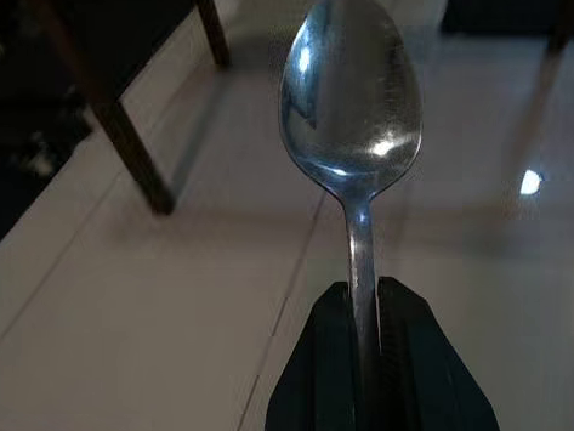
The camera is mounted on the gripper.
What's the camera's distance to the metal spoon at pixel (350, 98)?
About 0.126 m.
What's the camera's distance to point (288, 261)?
About 0.976 m.
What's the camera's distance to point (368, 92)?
About 0.126 m.
